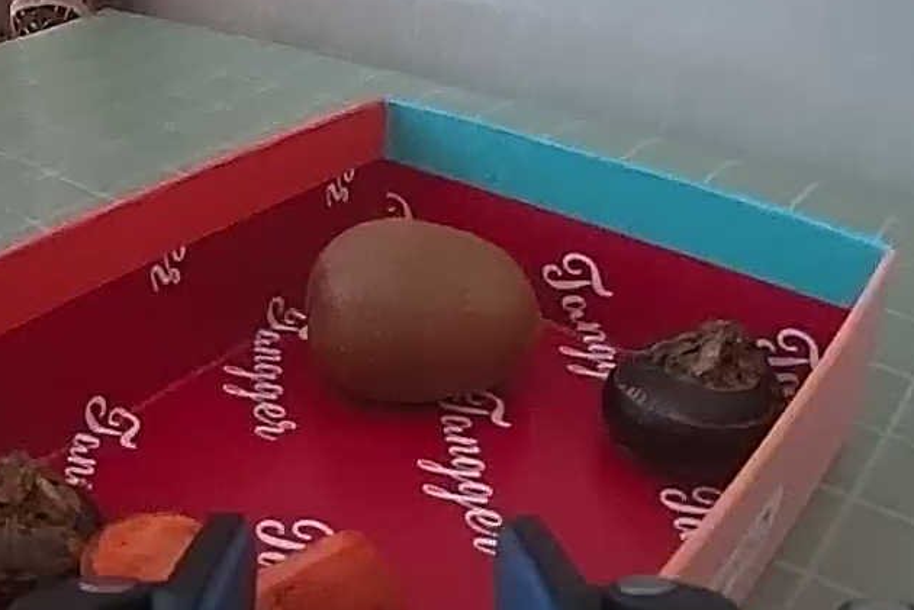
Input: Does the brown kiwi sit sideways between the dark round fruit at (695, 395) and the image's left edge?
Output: Yes
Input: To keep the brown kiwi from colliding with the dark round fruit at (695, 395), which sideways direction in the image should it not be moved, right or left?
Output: Right
